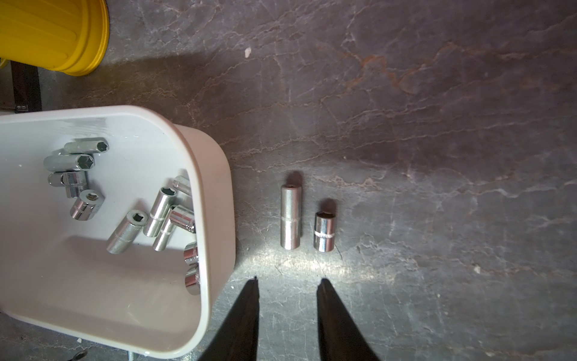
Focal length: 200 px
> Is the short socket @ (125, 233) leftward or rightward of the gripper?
left
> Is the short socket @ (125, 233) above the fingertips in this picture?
yes
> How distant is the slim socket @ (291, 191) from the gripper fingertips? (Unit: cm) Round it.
8
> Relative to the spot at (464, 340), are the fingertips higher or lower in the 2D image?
higher
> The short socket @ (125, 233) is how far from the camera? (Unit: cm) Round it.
20
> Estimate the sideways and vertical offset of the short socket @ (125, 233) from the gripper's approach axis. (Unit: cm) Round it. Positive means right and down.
-16, 5
